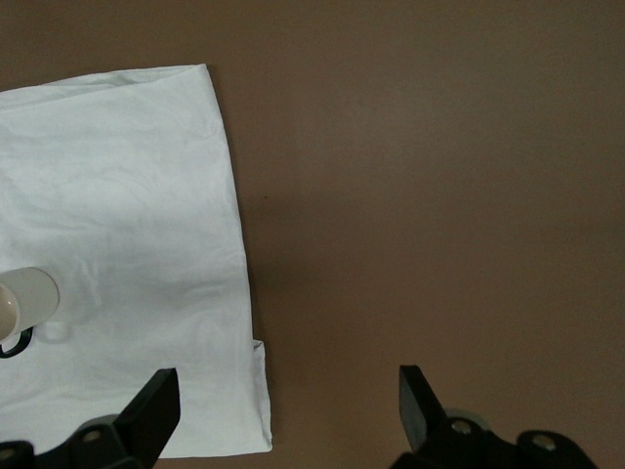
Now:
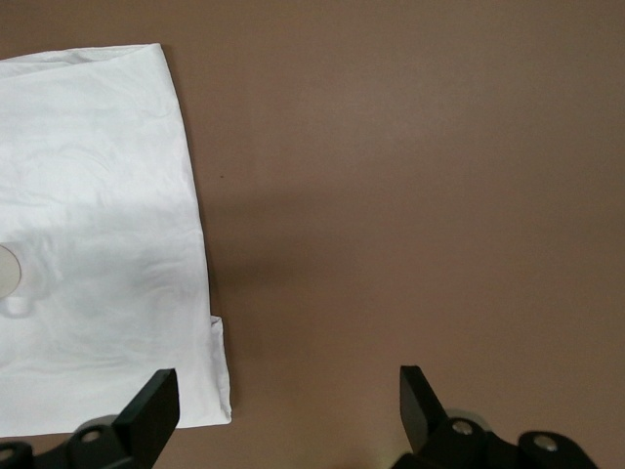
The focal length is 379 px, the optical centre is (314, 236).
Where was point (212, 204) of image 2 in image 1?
[255, 225]
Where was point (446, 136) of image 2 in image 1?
[497, 154]
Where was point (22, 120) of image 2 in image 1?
[65, 143]
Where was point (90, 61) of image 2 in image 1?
[135, 82]
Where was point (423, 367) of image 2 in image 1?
[471, 391]
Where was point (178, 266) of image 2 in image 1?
[220, 289]
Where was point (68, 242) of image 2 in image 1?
[108, 266]
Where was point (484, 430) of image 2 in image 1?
on the gripper
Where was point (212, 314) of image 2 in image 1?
[254, 338]
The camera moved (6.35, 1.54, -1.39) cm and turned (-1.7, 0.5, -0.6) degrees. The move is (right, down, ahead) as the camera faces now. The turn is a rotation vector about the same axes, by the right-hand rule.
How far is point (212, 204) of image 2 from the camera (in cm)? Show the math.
In image 1: (255, 225)
Lens distortion: small
Without the rotation = (255, 225) rotated by (1.7, -0.5, 0.6) degrees = (252, 213)
Disparity in x = 252 − 212 = 40 px
Pixels from centre = 252 − 314 = -62 px
Depth = (focal length × move right − pixels from centre × move ahead) / disparity = (379 × 6.35 − (-62) × (-1.39)) / 40 = (2406.65 − 86.18) / 40 = 2320.47 / 40 = 58.0 cm
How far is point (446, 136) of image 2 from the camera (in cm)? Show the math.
In image 1: (497, 154)
Lens distortion: small
Without the rotation = (497, 154) rotated by (1.7, -0.5, 0.6) degrees = (495, 144)
Disparity in x = 495 − 446 = 49 px
Pixels from centre = 495 − 314 = 181 px
Depth = (focal length × move right − pixels from centre × move ahead) / disparity = (379 × 6.35 − 181 × (-1.39)) / 49 = (2406.65 − (-251.59)) / 49 = 2658.24 / 49 = 54.2 cm
